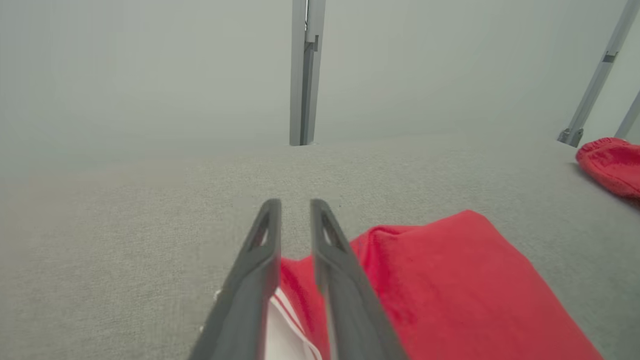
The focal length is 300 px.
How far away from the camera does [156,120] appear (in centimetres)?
63.7

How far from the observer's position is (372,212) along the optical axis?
30.6 centimetres

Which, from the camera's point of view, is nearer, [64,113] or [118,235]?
[118,235]

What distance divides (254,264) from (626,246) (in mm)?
392

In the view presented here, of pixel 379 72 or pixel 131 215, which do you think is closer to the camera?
pixel 131 215

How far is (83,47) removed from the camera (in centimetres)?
52.9

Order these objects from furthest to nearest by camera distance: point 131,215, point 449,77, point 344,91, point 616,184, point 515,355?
point 449,77 → point 344,91 → point 616,184 → point 131,215 → point 515,355

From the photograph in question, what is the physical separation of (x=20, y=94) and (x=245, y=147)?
0.46m

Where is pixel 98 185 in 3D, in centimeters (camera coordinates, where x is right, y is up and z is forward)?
(-25.6, -0.6, 32.5)

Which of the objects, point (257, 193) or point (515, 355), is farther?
point (257, 193)

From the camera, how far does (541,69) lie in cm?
92.9

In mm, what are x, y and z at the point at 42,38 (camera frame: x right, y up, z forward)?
(-507, 261, 499)

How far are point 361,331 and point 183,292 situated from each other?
7.38 inches

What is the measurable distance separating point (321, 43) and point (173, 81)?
338 mm

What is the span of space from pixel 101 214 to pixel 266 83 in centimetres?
49.2

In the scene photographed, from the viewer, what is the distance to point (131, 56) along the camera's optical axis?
0.56 metres

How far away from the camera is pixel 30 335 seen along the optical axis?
169 mm

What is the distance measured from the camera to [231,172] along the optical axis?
1.199 feet

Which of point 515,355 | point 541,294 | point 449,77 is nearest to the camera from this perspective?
point 515,355

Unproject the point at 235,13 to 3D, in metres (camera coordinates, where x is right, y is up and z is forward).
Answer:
(-0.170, 0.338, 0.596)

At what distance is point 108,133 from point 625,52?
60.36 inches

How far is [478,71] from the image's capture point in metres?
0.86

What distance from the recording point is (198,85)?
634mm
